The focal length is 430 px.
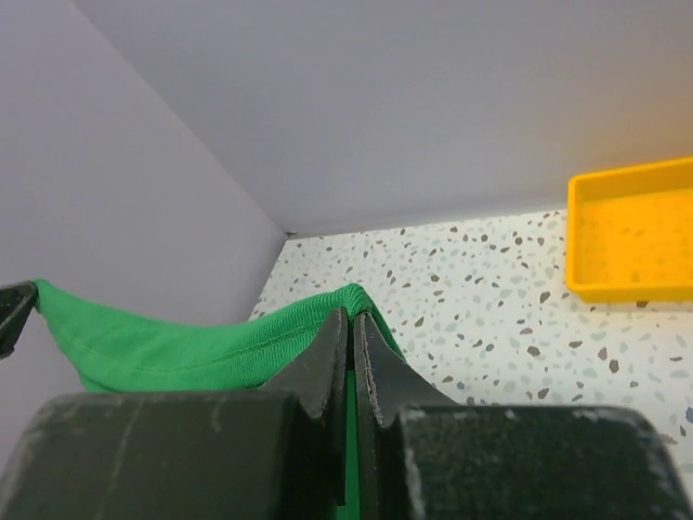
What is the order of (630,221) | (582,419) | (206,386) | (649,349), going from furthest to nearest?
1. (630,221)
2. (649,349)
3. (206,386)
4. (582,419)

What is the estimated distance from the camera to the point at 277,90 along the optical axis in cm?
84.2

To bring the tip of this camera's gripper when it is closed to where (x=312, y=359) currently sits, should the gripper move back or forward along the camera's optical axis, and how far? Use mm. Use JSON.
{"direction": "back", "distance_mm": 54}

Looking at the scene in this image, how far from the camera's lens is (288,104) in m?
0.863

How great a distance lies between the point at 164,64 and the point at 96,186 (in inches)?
11.36

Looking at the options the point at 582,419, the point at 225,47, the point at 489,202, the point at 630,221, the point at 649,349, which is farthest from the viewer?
the point at 489,202

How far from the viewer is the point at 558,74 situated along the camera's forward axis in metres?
0.646

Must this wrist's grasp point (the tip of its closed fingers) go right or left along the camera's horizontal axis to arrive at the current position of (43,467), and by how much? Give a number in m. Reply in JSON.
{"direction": "left", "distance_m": 0.021}

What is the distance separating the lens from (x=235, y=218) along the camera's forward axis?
3.701 feet

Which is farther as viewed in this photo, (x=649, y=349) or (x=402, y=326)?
(x=402, y=326)

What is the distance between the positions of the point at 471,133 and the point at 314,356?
2.521 ft

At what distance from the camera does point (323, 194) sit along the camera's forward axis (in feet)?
3.473

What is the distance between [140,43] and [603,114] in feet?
2.876

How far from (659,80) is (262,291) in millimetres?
944

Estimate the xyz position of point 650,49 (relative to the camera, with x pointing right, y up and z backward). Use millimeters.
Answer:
(407, 300, -580)

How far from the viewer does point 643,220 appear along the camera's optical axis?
712mm

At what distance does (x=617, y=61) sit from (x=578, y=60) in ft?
0.168

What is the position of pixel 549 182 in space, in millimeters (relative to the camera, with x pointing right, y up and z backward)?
(373, 162, -814)

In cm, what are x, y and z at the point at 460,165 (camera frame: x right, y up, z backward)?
(21.0, 20.2, -84.7)

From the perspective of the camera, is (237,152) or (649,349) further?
(237,152)

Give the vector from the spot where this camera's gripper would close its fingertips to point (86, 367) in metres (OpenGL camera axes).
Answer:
(-0.182, -0.051, -0.137)

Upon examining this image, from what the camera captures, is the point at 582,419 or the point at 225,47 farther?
the point at 225,47

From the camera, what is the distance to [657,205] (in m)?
0.715

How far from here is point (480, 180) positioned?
2.831 feet

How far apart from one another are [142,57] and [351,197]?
1.756 ft

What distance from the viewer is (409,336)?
81.5 cm

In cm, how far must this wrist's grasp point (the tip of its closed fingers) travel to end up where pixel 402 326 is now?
70.3
